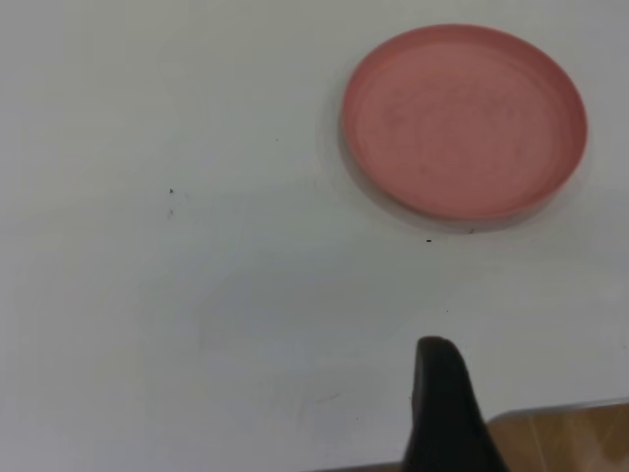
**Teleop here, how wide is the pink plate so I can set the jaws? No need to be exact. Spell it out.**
twenty centimetres

